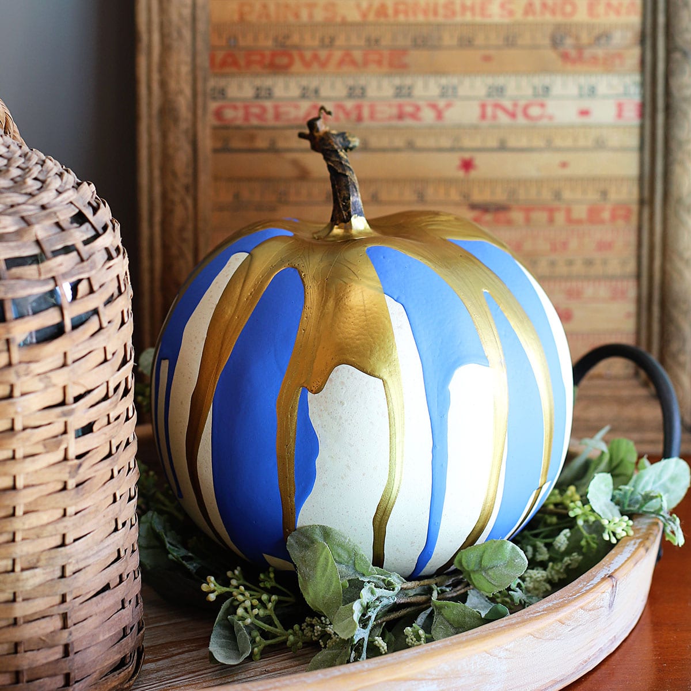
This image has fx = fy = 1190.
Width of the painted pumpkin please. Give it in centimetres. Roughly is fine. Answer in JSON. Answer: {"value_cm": 22}
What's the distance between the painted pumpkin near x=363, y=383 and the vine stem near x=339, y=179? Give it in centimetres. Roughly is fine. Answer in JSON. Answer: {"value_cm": 15}
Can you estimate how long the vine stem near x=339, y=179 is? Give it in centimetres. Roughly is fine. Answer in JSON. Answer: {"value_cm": 8}
